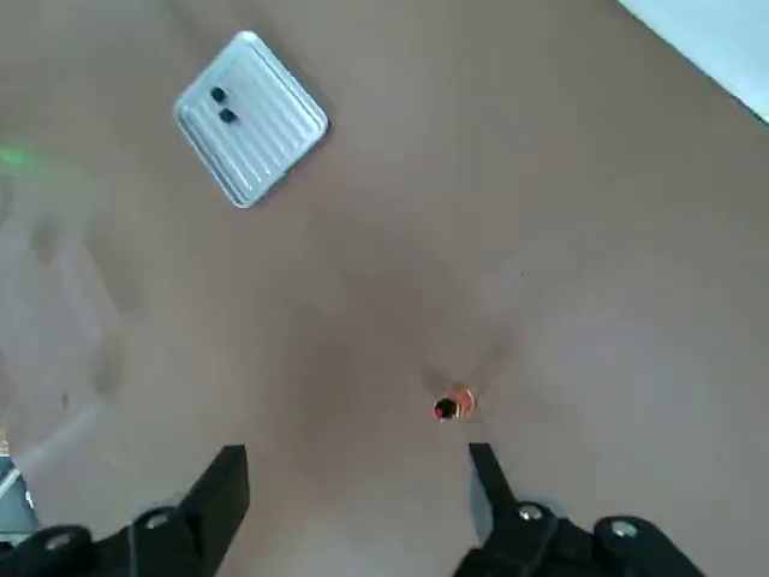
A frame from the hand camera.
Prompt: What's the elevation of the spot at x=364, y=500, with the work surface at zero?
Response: 0.0 cm

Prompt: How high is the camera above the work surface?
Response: 59.6 cm

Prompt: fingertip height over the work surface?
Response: 44.6 cm

